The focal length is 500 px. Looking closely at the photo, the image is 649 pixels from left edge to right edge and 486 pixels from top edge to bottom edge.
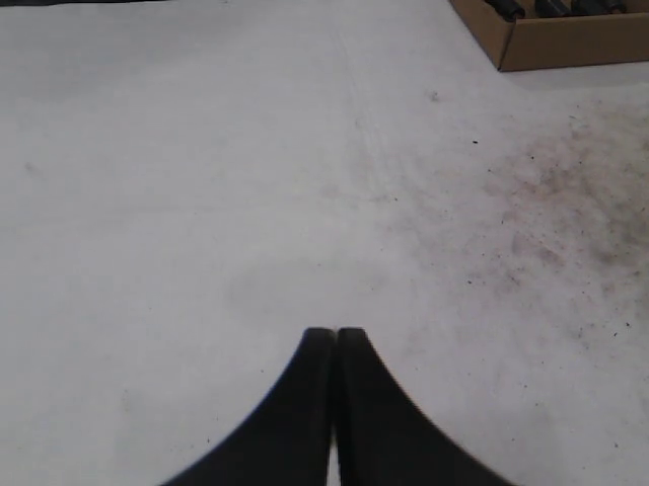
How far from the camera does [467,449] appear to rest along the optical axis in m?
0.198

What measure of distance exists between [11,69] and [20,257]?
7.97 inches

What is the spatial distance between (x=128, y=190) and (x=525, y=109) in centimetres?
27.3

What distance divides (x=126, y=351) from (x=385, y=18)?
0.361 metres

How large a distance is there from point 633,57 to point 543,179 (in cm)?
17.8

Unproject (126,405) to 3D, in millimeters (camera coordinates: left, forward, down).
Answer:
(82, 209, 76)

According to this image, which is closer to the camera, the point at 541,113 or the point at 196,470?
the point at 196,470

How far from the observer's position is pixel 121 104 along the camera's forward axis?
0.355 m

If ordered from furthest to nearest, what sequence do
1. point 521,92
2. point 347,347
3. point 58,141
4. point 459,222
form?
point 521,92 > point 58,141 > point 459,222 > point 347,347

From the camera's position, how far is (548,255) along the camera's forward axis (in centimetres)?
26.7

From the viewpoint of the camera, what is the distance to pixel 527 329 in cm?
23.6

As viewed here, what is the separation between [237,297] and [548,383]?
145 mm

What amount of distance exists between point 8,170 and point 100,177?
57mm

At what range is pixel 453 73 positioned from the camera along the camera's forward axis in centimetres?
39.1

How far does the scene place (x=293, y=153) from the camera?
322 mm

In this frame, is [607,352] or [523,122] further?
[523,122]

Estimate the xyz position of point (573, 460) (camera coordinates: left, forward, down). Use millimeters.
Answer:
(-96, 196, 93)

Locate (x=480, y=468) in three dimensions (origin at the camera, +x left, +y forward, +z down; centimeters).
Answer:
(-2.0, 6.4, 3.1)

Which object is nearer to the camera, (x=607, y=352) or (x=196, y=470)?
(x=196, y=470)

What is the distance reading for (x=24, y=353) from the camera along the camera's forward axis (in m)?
0.224

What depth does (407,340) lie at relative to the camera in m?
0.230

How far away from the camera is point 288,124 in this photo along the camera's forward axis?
34.3 centimetres

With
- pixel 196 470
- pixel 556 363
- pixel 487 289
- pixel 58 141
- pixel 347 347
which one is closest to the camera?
pixel 196 470
